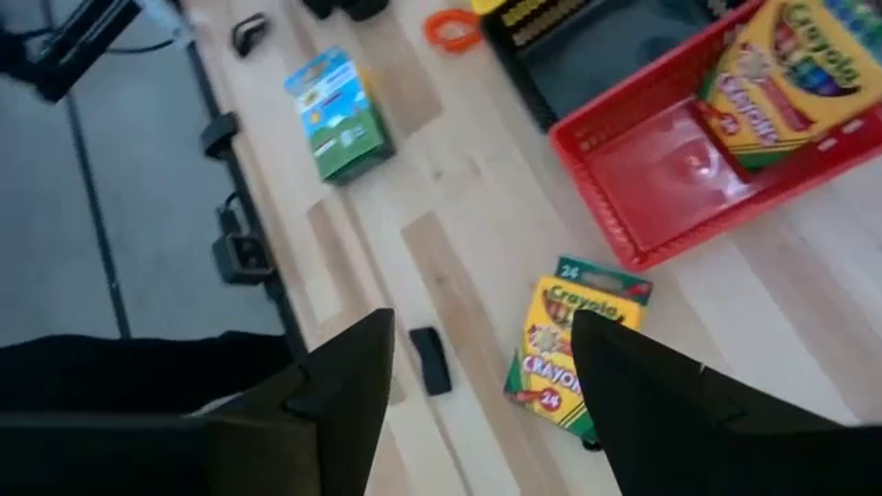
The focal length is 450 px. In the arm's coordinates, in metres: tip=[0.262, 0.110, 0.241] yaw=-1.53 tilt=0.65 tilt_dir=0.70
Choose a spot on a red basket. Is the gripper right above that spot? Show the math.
Red basket: at (669, 192)
Spot straight below the gripper: (599, 318)
Gap right in the picture: about 0.053 m
Gap up in the picture: about 0.092 m
Picture right, in the arm's axes = (cos(yaw), sin(yaw)) = (cos(-1.53), sin(-1.53)) = (0.041, -0.999)
Picture up, in the arm's axes = (-sin(yaw), cos(yaw)) = (0.999, 0.041)
Move = gap right * picture right + gap up * picture up = 0.053 * (0.041, -0.999) + 0.092 * (0.999, 0.041) = (0.094, -0.049) m
New position = tip + move = (0.262, 0.110) + (0.094, -0.049) = (0.356, 0.061) m
Distance to move = sqrt(0.094^2 + (-0.049)^2) = 0.106 m
Lined up (within 0.02 m)? 0.106 >= 0.02, so no
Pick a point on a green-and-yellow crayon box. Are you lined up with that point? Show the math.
Green-and-yellow crayon box: at (794, 80)
Spot straight below the gripper: (599, 318)
Gap right in the picture: about 0.114 m
Gap up in the picture: about 0.129 m
Picture right, in the arm's axes = (cos(yaw), sin(yaw)) = (cos(-1.53), sin(-1.53)) = (0.041, -0.999)
Picture up, in the arm's axes = (-sin(yaw), cos(yaw)) = (0.999, 0.041)
Move = gap right * picture right + gap up * picture up = 0.114 * (0.041, -0.999) + 0.129 * (0.999, 0.041) = (0.134, -0.109) m
New position = tip + move = (0.262, 0.110) + (0.134, -0.109) = (0.396, 0.001) m
Distance to move = sqrt(0.134^2 + (-0.109)^2) = 0.173 m
Lined up (within 0.02 m)? 0.173 >= 0.02, so no
